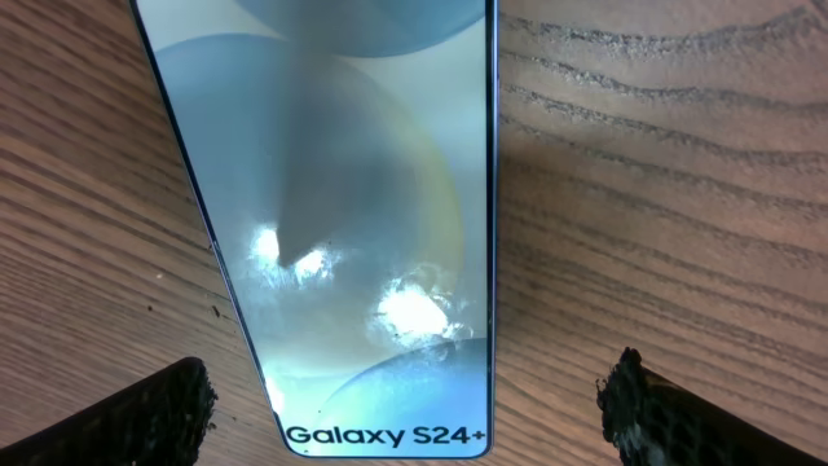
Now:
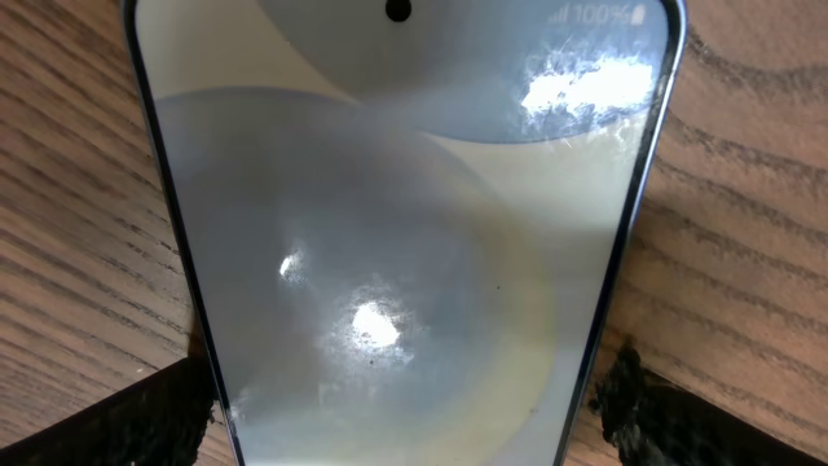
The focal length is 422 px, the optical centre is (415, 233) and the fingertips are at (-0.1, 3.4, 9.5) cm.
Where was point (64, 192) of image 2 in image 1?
[84, 137]
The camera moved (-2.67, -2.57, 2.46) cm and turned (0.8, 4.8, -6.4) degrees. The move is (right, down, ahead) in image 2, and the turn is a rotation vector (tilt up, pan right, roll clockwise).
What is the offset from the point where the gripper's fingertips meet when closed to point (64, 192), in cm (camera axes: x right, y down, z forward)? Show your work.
Same point in image 1: (84, 137)
Lens distortion: small
Without the rotation = (84, 137) rotated by (-0.8, -4.8, 6.4) degrees = (38, 96)
Disparity in y = 96 - 192 = -96 px
Pixels from centre = 96 - 233 = -137 px
Depth = (focal length · move down - pixels from centre · move ahead) / disparity = (422 · (-2.57) - (-137) · 2.46) / (-96) = (-1084.54 - (-337.02)) / (-96) = -747.52 / (-96) = 7.8 cm
Right of the camera = (x - centre x) · depth / focal length = (64 - 415) · 7.8 / 422 = -6.5 cm
Down from the camera = (y - centre y) · depth / focal length = (192 - 233) · 7.8 / 422 = -0.8 cm
From the fingertips = (right, down, depth) - fingertips = (-6.5, -0.8, 7.8) - (-0.1, 3.4, 9.5) = (-6.4, -4.2, -1.7) cm
Between the fingers? no
